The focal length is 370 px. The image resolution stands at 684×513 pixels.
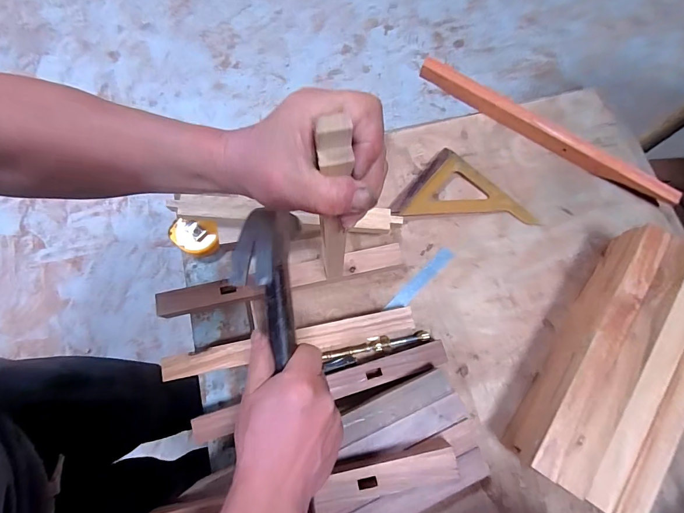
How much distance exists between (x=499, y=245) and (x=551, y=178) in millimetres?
145

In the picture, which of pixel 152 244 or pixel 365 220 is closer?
pixel 365 220

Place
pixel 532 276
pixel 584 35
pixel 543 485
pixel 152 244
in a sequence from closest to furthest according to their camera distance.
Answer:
1. pixel 543 485
2. pixel 532 276
3. pixel 152 244
4. pixel 584 35

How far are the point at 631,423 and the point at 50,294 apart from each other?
1544 mm

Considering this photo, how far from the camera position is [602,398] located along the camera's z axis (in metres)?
0.401

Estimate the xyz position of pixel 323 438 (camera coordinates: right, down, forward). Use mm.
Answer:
(-15, 143, 288)

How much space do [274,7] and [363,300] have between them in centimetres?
153.8

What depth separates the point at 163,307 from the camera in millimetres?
472

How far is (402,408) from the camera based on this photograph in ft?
1.396

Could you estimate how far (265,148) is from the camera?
225 millimetres

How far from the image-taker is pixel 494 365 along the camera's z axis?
1.619 ft

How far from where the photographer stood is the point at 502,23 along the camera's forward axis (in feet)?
5.043

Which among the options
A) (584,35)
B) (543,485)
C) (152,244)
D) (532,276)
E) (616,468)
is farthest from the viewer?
(584,35)

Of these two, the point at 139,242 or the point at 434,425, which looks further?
the point at 139,242

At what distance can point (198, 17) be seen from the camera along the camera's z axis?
159.9 cm

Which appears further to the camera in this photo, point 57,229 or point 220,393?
point 57,229

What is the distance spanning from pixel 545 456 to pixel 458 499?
0.422ft

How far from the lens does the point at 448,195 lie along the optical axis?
0.555 metres

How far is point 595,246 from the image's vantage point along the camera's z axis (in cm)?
53.3

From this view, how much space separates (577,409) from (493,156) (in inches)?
14.39

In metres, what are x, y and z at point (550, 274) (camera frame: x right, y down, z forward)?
(0.299, 0.025, 0.525)

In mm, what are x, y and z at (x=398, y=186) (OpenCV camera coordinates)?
(86, -108, 561)

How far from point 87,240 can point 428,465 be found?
1384mm
